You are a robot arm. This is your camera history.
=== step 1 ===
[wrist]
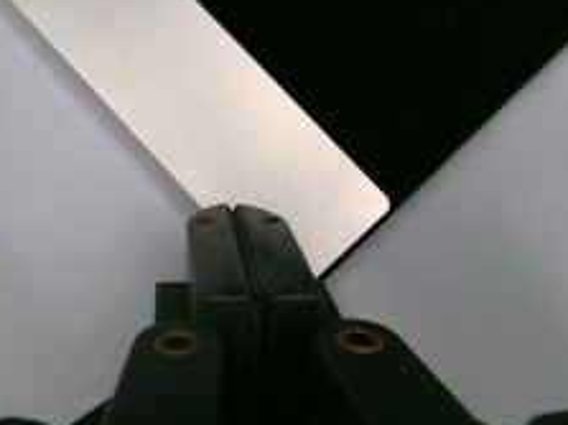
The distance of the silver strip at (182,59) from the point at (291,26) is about 3.2 cm.
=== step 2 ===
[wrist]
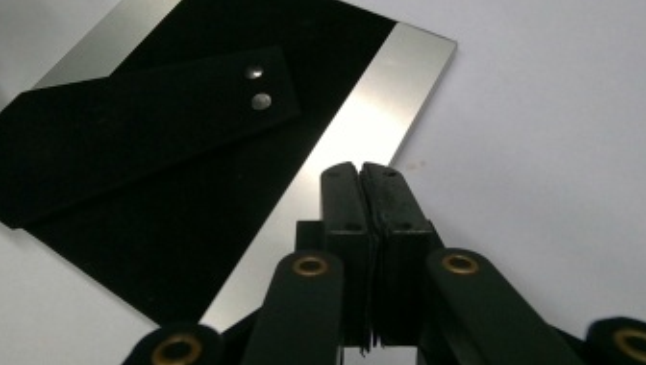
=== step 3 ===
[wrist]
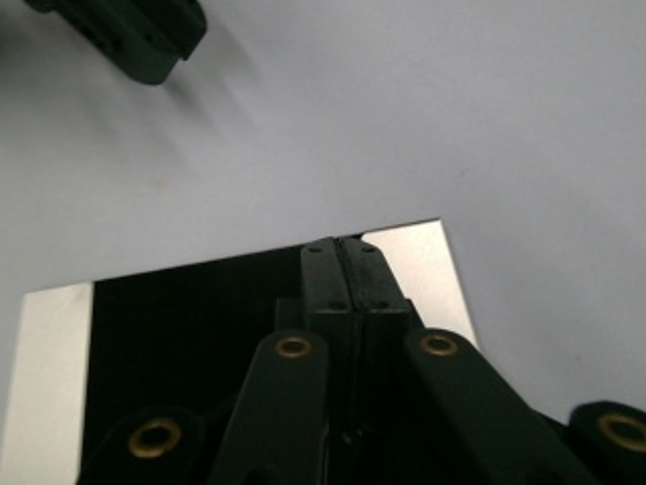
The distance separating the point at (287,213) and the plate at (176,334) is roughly 6.0 cm.
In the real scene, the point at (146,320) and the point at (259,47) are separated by 13.3 cm, point to point.
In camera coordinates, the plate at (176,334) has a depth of 15.2 cm.
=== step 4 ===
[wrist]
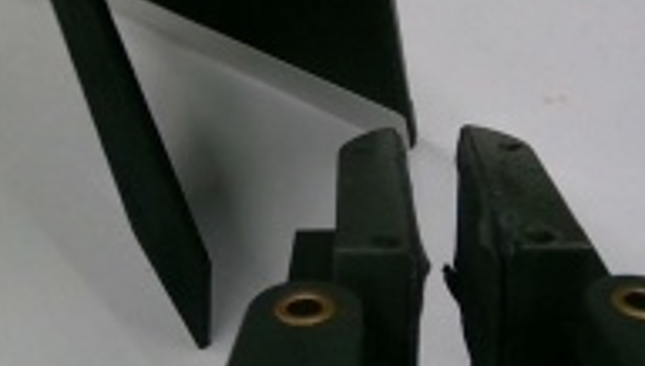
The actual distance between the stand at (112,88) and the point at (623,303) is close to 15.1 cm.
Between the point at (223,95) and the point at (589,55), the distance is 13.4 cm.
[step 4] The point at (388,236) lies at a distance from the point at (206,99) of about 18.9 cm.
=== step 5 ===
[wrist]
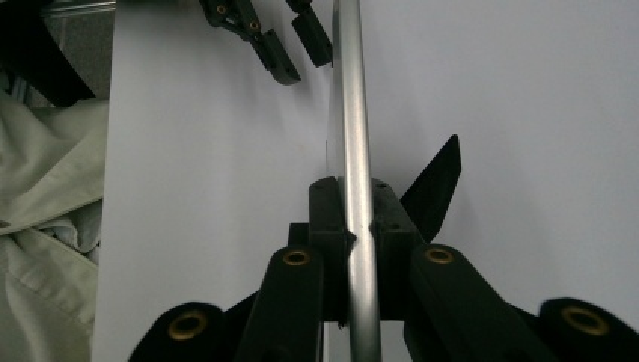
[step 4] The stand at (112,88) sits 19.0 cm from the camera.
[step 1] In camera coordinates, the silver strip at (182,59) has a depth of 15.4 cm.
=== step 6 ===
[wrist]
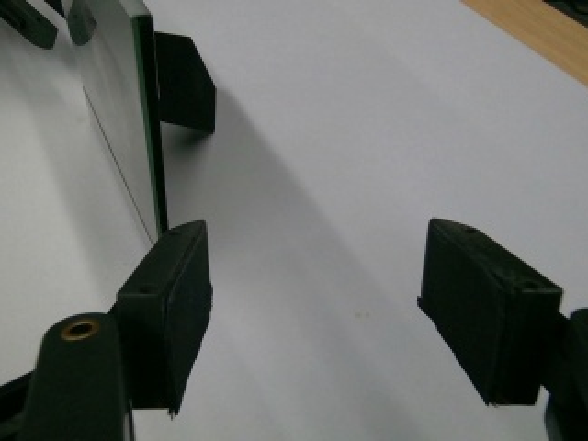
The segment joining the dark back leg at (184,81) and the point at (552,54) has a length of 30.5 cm.
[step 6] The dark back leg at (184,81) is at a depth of 25.4 cm.
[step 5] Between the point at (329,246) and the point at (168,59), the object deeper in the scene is the point at (168,59).
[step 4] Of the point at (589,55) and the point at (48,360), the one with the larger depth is the point at (589,55).
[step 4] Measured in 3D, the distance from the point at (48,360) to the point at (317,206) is 9.0 cm.
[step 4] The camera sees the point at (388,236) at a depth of 8.0 cm.
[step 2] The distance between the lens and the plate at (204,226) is 15.8 cm.
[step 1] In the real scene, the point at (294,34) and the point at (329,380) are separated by 11.4 cm, point to point.
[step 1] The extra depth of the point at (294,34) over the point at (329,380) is 9.0 cm.
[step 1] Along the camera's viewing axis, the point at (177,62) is 15.4 cm out.
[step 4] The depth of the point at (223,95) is 26.0 cm.
